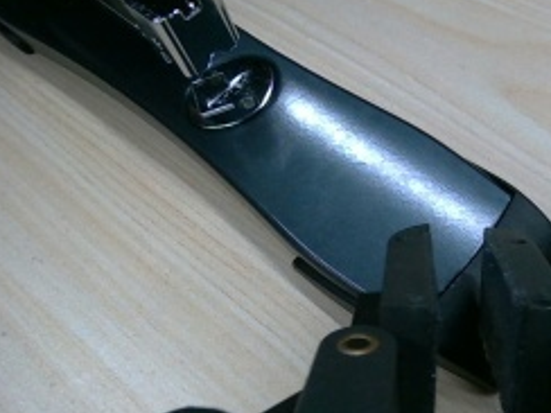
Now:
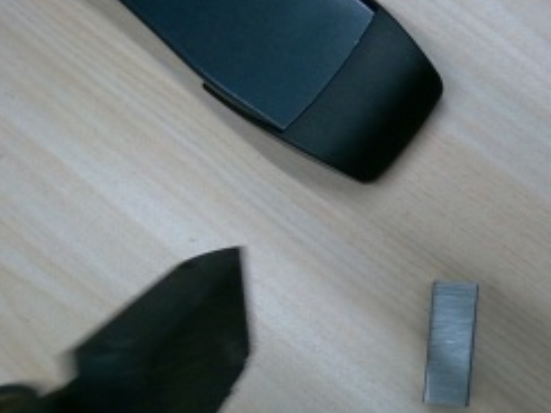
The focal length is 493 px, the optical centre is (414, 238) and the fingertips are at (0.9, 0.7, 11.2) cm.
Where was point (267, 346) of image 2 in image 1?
out of view
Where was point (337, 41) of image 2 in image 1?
[470, 224]
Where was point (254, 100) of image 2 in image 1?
[362, 279]
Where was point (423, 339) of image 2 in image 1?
out of view
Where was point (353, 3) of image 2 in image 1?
[487, 186]
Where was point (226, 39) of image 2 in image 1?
[336, 211]
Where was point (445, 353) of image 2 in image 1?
out of view
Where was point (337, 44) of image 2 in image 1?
[471, 226]
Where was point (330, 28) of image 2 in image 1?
[462, 210]
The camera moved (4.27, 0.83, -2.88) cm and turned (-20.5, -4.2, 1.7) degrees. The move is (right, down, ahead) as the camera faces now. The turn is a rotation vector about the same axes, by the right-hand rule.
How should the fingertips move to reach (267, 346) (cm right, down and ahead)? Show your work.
In image 1: out of view, so can't triangulate
Depth by eye ≈ 15.3 cm
Right of the camera = (x - centre x) * depth / focal length = (267 - 414) * 15.3 / 493 = -4.6 cm
Down from the camera = (y - centre y) * depth / focal length = (346 - 238) * 15.3 / 493 = 3.4 cm
From the fingertips = (right, down, depth) - fingertips = (-4.6, 3.4, 15.3) - (0.9, 0.7, 11.2) = (-5.5, 2.7, 4.1) cm
If I closed now, would that point be between the fingertips? no
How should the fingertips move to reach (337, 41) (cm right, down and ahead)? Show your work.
In image 1: (470, 224)
Lens distortion: small
With the camera's turn undone = (470, 224) rotated by (20.5, 4.2, -1.7) degrees = (510, 34)
Shift in x = 510 - 337 = 173 px
Pixels from centre = 510 - 414 = 96 px
Depth = (focal length * move right - pixels from centre * move ahead) / shift = (493 * 4.27 - 96 * (-2.88)) / 173 = (2105.11 - (-276.48)) / 173 = 2381.59 / 173 = 13.8 cm
Right of the camera = (x - centre x) * depth / focal length = (337 - 414) * 13.8 / 493 = -2.2 cm
Down from the camera = (y - centre y) * depth / focal length = (41 - 238) * 13.8 / 493 = -5.5 cm
From the fingertips = (right, down, depth) - fingertips = (-2.2, -5.5, 13.8) - (0.9, 0.7, 11.2) = (-3.1, -6.2, 2.6) cm
If I closed now, would that point be between the fingertips? no
